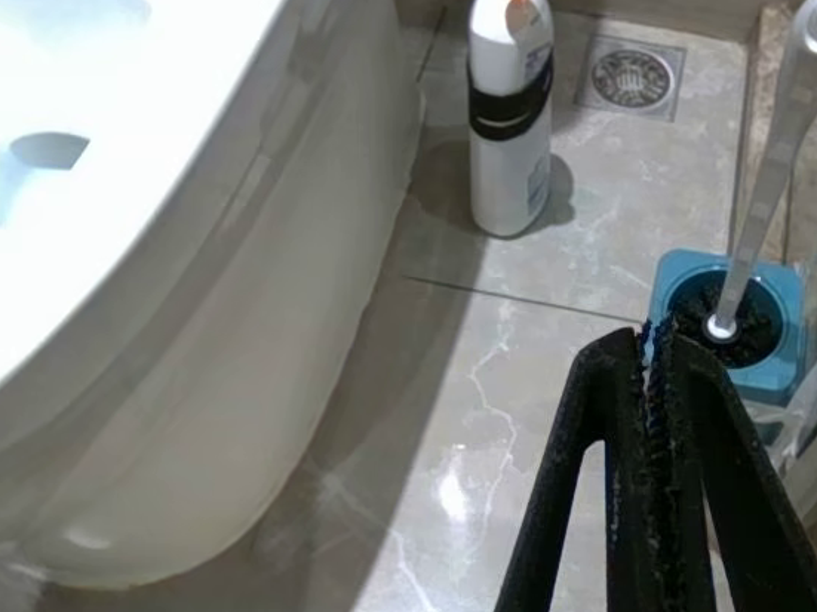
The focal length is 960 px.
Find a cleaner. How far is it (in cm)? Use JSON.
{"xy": [507, 54], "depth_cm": 66.4}
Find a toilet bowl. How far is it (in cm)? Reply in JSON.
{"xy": [6, 105], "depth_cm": 59.4}
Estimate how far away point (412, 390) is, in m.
0.78
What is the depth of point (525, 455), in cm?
75.6
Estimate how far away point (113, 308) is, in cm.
38.4
